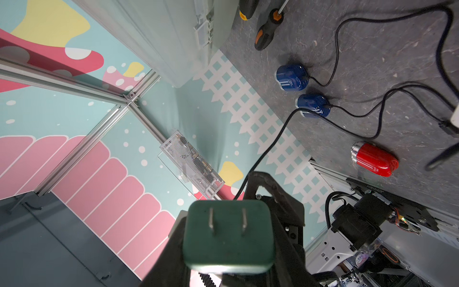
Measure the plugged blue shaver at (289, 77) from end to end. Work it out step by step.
Actual span ≈ 6.5 cm
Endpoints: (276, 80), (308, 75)
Span in the image = √((308 - 276)² + (80 - 75)²) = 32 px
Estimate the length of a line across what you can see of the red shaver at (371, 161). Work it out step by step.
Actual span ≈ 4.3 cm
Endpoints: (368, 169), (379, 148)
Span in the image = √((379 - 368)² + (169 - 148)²) = 24 px
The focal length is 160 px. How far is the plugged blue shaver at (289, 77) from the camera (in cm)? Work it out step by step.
Distance = focal length × actual span / span in the image = 160 × 6.5 / 32 = 32.5 cm
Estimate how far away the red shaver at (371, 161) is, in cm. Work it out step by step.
Distance = focal length × actual span / span in the image = 160 × 4.3 / 24 = 28.7 cm
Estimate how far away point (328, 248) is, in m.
0.409
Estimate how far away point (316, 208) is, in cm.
76.8
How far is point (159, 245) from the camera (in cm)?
75.0
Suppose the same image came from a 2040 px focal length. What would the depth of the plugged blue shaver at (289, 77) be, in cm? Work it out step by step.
Distance = focal length × actual span / span in the image = 2040 × 6.5 / 32 = 414.4 cm
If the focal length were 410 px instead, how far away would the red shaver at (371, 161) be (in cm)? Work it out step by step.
Distance = focal length × actual span / span in the image = 410 × 4.3 / 24 = 73.5 cm
